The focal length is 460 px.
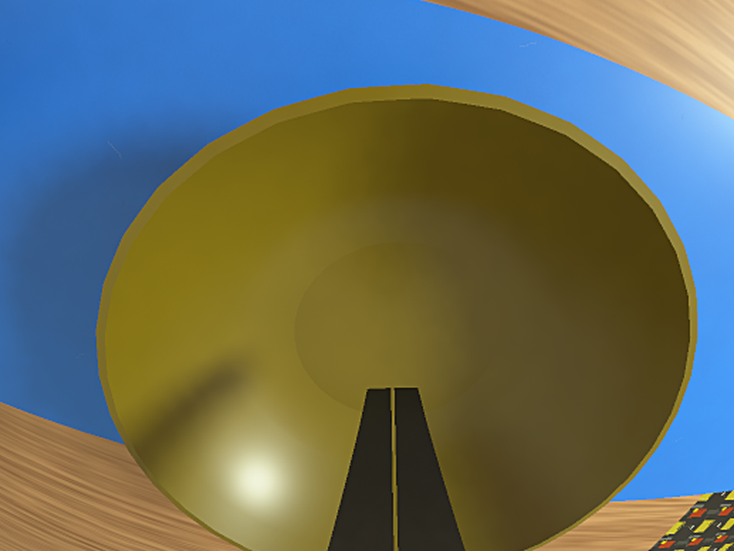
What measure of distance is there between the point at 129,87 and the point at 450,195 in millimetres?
114

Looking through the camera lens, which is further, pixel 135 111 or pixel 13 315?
pixel 13 315

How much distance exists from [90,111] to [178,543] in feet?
0.837

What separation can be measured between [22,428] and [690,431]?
383mm

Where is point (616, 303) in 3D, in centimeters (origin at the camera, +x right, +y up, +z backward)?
(8.2, -0.9, -13.6)

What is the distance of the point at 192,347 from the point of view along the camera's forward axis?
0.493 ft

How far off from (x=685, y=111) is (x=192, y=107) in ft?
0.575

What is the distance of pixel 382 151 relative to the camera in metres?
0.120

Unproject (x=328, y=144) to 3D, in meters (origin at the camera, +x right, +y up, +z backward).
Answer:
(-0.010, 0.033, -0.112)

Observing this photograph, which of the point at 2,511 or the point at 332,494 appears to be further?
the point at 2,511

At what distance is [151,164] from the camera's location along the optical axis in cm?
14.8

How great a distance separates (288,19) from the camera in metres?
0.128

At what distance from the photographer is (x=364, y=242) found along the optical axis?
15.5 cm

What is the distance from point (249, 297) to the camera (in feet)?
0.517

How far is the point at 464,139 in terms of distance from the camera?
112 mm

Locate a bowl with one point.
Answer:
[398,290]

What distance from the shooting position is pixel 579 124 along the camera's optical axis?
0.140 metres
